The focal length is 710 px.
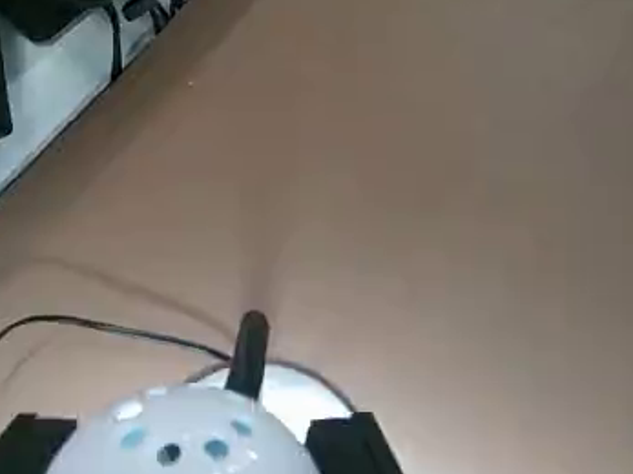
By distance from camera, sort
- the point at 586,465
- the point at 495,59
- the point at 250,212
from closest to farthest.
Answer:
the point at 586,465
the point at 250,212
the point at 495,59

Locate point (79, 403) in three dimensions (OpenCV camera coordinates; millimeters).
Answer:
(-158, 111, 458)

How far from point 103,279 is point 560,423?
31.5 centimetres

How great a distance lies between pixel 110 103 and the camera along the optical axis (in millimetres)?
543

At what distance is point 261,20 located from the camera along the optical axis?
0.570m

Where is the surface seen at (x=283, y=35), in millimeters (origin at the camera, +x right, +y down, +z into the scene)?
(-27, -162, 564)

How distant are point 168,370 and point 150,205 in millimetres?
123

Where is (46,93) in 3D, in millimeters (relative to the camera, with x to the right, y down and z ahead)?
(-221, -117, 555)

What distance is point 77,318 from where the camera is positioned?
48.0cm

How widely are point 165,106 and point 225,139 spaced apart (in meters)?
0.058

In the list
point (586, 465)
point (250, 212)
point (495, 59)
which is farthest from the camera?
point (495, 59)

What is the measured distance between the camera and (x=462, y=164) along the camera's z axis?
52.2 cm

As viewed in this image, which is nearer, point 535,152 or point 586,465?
point 586,465

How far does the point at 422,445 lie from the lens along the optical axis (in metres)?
0.451

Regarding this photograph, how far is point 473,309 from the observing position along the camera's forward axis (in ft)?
1.586

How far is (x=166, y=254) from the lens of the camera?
19.56 inches

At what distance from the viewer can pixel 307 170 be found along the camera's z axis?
0.521 m

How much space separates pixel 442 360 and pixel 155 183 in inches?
9.37

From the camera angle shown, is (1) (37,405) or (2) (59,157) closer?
(1) (37,405)

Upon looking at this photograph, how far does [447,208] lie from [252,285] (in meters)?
0.148

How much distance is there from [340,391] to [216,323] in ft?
0.308

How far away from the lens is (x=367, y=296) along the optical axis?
486 millimetres

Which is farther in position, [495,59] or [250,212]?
[495,59]
